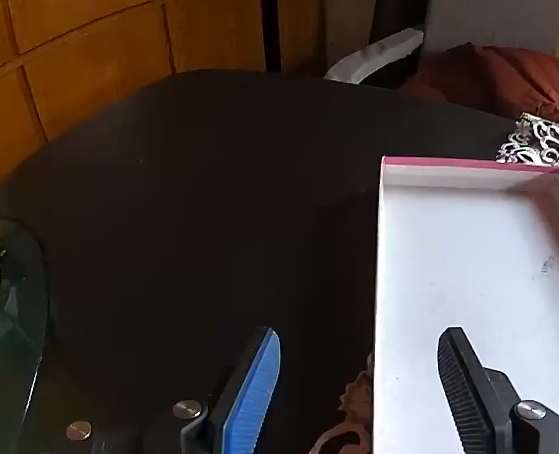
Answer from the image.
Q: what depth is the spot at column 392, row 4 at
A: 99.1 centimeters.
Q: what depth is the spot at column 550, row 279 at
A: 24.2 centimeters.
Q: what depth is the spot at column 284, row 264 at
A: 30.9 centimeters.
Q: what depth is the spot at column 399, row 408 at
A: 19.8 centimeters.
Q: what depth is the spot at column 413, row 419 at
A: 19.1 centimeters.
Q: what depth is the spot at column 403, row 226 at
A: 31.6 centimeters.
